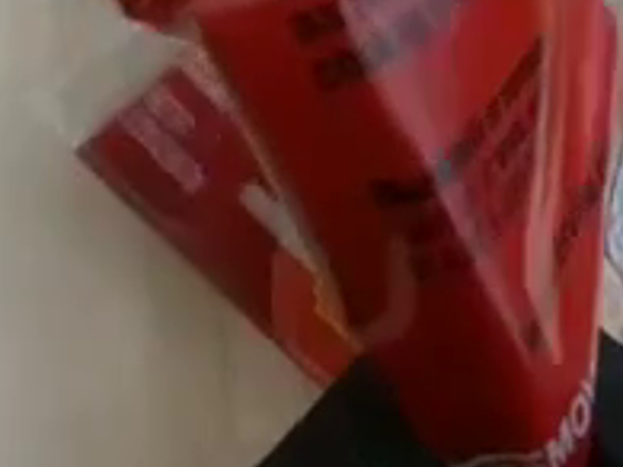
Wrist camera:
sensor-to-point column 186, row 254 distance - 19.8 centimetres
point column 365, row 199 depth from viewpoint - 6.2 centimetres
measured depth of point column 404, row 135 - 5.9 centimetres
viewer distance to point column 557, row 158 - 7.2 centimetres
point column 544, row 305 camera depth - 6.9 centimetres
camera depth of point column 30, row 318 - 19.0 centimetres
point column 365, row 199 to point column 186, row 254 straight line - 13.9 centimetres
